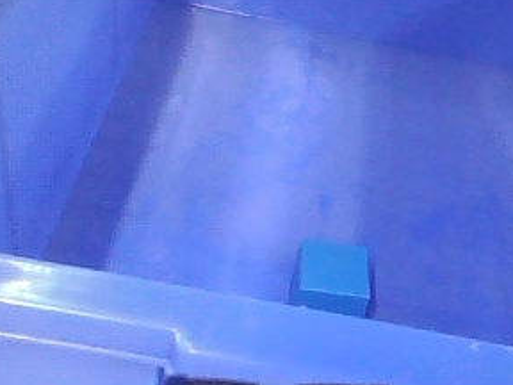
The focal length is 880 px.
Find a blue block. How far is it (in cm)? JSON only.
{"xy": [333, 275], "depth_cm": 43.2}
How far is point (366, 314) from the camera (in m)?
0.431
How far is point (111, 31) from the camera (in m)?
0.543
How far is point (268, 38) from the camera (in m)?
0.654
